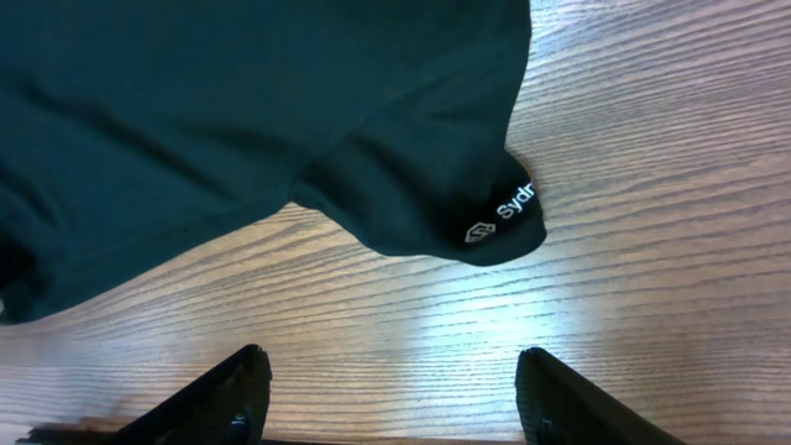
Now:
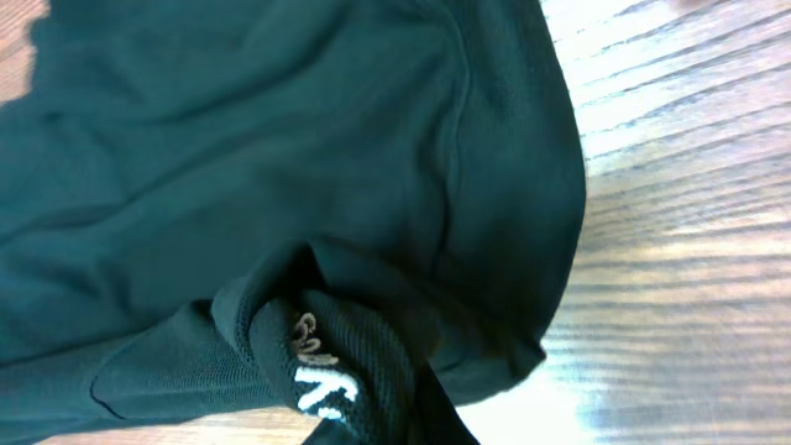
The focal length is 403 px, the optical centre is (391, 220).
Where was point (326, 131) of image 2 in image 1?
out of view
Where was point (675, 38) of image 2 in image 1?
out of view
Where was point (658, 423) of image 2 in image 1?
[663, 19]
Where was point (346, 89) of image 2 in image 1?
out of view
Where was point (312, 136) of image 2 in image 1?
out of view
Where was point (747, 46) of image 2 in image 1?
out of view
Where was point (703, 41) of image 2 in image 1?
out of view
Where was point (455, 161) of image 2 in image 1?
out of view
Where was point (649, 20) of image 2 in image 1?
out of view
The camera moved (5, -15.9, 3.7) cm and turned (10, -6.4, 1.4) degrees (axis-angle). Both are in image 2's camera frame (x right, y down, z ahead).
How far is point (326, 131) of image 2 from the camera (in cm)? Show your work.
Same point in image 1: out of view, so can't triangulate
Estimated depth ~ 19.8 cm
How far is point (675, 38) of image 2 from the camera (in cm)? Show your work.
Same point in image 1: out of view, so can't triangulate
Estimated depth ~ 14.9 cm
